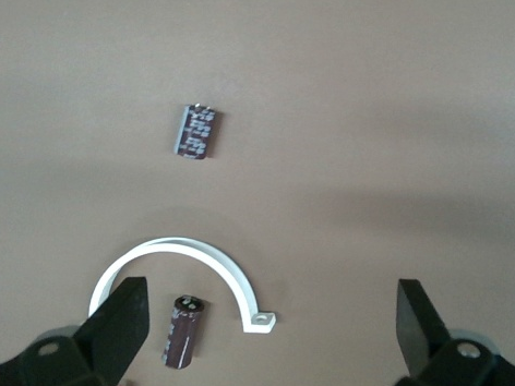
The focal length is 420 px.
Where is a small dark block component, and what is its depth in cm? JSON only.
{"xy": [196, 130], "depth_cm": 38.5}
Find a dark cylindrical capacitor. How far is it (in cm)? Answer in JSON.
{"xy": [186, 332], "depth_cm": 40.1}
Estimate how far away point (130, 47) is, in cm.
40.8
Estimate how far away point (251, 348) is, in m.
0.427
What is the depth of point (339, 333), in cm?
41.9
